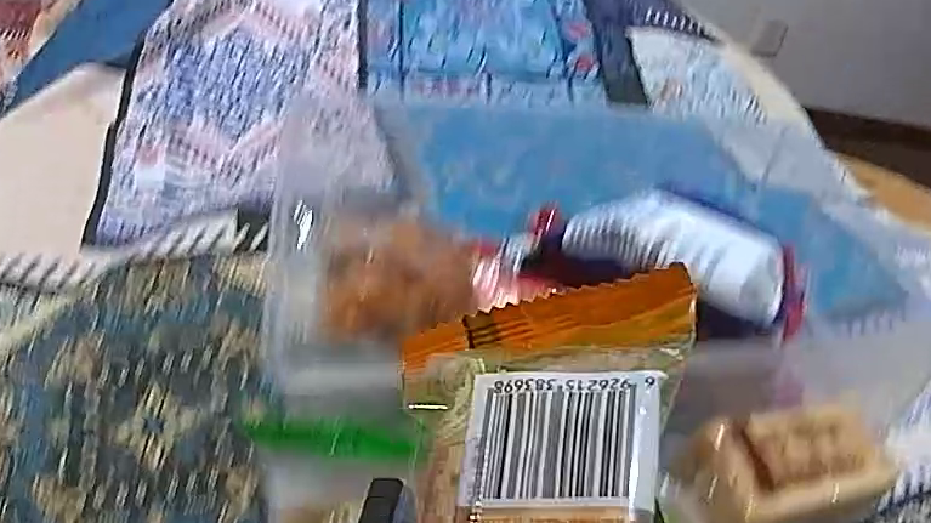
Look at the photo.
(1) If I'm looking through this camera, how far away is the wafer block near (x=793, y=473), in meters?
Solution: 0.229 meters.
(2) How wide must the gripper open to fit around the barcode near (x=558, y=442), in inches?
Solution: 1.0 inches.
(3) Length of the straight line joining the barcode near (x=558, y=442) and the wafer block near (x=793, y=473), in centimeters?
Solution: 15.8 centimeters.
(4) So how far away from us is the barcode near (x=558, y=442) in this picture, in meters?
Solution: 0.101 meters.
